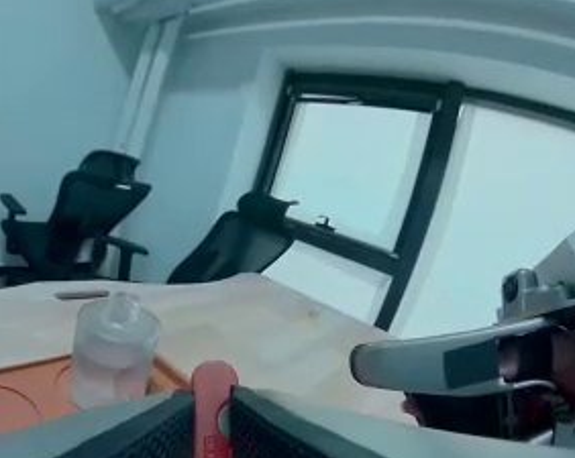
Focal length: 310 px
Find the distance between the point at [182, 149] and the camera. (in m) 1.756m
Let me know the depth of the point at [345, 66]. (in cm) 157.0cm
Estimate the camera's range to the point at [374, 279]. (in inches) 60.2in
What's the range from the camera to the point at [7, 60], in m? 1.151m
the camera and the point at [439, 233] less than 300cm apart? yes
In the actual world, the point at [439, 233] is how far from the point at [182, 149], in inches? 57.1in
